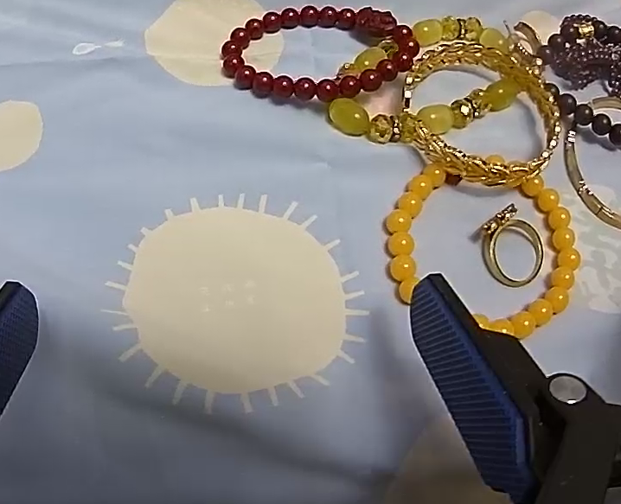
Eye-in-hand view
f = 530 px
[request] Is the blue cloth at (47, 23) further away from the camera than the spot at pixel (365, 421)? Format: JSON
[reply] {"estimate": true}
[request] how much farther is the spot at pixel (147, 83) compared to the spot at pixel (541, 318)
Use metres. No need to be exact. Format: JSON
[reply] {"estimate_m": 0.03}
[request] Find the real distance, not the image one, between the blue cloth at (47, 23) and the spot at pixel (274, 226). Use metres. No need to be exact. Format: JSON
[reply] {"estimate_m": 0.13}
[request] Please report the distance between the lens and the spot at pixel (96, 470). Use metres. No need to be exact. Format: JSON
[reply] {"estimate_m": 0.12}
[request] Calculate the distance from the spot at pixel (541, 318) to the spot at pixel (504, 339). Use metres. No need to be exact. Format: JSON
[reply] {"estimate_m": 0.06}
